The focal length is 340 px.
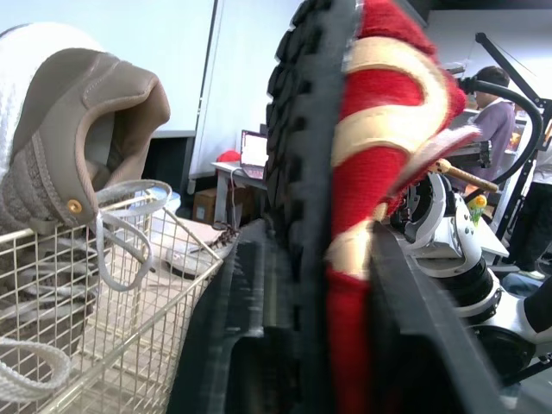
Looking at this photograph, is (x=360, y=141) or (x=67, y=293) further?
(x=67, y=293)

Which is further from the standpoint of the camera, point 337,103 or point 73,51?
point 73,51

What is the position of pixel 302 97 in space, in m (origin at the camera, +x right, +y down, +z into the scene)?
(0.005, -0.025, 0.081)

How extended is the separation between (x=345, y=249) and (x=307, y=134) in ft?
0.094

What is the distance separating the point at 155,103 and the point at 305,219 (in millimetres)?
195

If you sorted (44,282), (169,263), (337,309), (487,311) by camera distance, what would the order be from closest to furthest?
(337,309)
(44,282)
(487,311)
(169,263)

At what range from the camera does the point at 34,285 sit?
0.199m

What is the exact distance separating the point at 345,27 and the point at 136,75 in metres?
0.173

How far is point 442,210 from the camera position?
22.6 centimetres

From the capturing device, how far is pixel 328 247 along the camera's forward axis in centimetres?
6.7

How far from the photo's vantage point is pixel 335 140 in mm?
76

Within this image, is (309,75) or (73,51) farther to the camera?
(73,51)

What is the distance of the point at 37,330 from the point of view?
0.209m

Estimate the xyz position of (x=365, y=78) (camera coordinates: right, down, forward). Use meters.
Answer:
(0.020, -0.029, 0.080)

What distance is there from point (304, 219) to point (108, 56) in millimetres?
219

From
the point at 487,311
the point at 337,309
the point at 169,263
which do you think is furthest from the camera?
the point at 169,263

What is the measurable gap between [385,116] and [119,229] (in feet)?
0.663

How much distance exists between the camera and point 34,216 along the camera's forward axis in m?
0.189

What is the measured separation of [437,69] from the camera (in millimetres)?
88

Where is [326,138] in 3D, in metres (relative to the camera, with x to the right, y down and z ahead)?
(0.010, -0.014, 0.077)

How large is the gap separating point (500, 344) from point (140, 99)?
35.8 centimetres

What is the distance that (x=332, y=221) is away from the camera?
6.9cm

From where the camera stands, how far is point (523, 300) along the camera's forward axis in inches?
12.70
